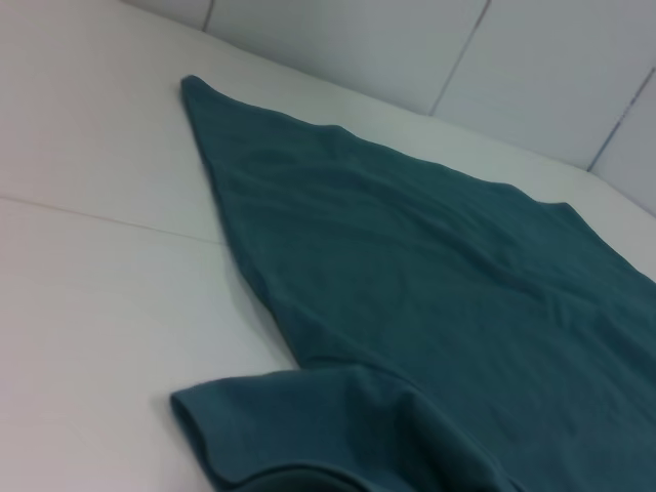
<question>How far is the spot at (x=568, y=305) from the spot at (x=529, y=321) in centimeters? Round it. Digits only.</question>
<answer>7</answer>
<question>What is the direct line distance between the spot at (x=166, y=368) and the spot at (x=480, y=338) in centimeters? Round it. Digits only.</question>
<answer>22</answer>
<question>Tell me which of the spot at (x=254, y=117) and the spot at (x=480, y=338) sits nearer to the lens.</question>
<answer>spot at (x=480, y=338)</answer>
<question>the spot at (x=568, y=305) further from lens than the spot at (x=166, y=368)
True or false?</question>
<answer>true</answer>
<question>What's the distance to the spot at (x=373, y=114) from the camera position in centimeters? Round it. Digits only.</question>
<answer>88</answer>
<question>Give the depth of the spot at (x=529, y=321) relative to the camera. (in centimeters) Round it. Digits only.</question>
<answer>47</answer>
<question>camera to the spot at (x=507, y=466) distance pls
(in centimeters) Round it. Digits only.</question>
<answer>30</answer>
